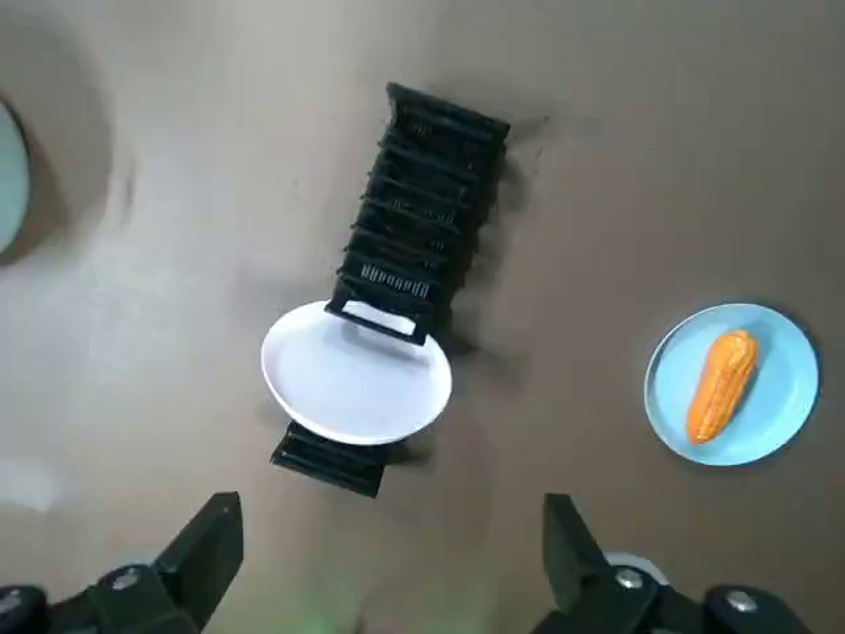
**Give a pixel on the corn, and its distance along the optical axis in centimeters.**
x=722, y=382, 53.8 cm

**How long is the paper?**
No paper in view, so I can't say.

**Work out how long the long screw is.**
I can't spot any long screw.

